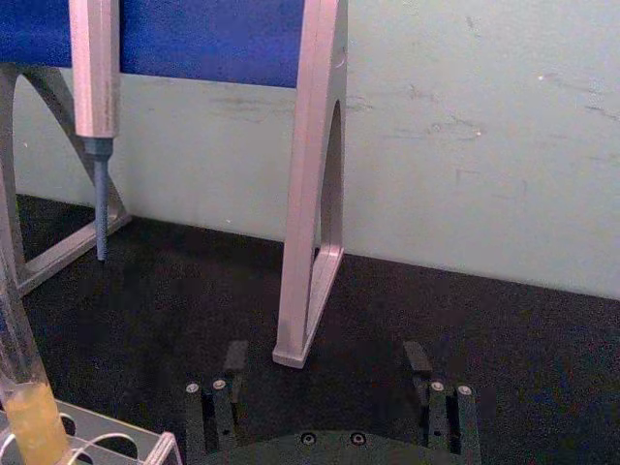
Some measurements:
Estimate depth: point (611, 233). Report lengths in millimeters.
Close to 363 mm.
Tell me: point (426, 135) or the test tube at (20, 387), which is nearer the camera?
The test tube at (20, 387) sits closer.
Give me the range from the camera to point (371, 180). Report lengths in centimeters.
Looks like 39.9 cm.
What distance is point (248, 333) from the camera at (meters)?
Maybe 0.336 m.
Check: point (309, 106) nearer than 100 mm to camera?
No.
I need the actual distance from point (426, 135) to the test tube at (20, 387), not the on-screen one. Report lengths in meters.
About 0.350 m apart.
